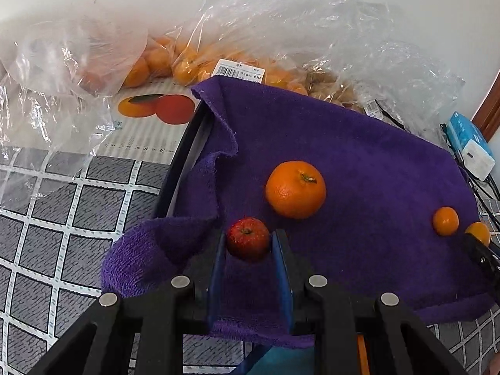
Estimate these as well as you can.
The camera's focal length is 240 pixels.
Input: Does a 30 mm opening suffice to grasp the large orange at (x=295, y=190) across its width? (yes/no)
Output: no
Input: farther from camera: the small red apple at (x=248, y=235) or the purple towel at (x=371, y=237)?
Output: the purple towel
